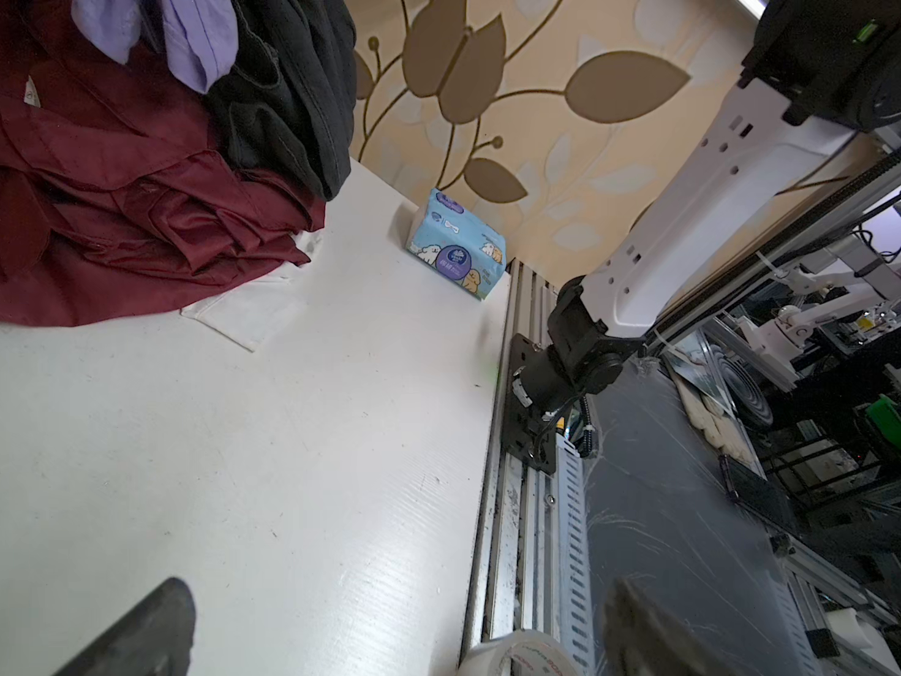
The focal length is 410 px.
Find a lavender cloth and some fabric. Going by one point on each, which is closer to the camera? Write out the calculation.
Lavender cloth: pixel (199, 39), depth ~ 27.4 cm
Fabric: pixel (252, 312), depth ~ 38.4 cm
Depths: 27.4 < 38.4
Answer: lavender cloth
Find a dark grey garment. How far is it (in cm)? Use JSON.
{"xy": [285, 98], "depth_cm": 34.3}
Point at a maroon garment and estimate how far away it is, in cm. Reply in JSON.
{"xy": [76, 210], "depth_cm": 29.8}
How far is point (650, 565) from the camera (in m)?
0.45
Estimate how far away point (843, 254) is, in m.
0.58
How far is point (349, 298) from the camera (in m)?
0.46
